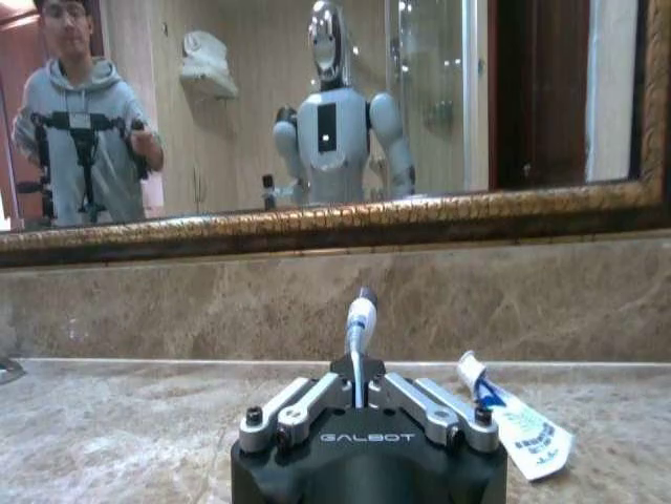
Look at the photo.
**Question:** Quick one: the surface at (99,133) or the surface at (472,257), which is farther out from the camera? Tell me briefly.
**Answer:** The surface at (99,133).

**Question:** How far does the camera sit from the surface at (436,275)? Report lengths in centimeters. Tell me briefly.
**Answer:** The camera is 47.7 centimeters from the surface at (436,275).

**Question:** Compute the norm of the vector from the surface at (602,195) to the surface at (436,275). Report lengths in centimeters. Tell me briefly.
**Answer:** Looks like 21.2 centimeters.

**Question:** The surface at (170,70) farther than the surface at (310,217) by? Report lengths in centimeters. Tell me briefly.
**Answer:** Depth difference is 175.8 centimeters.

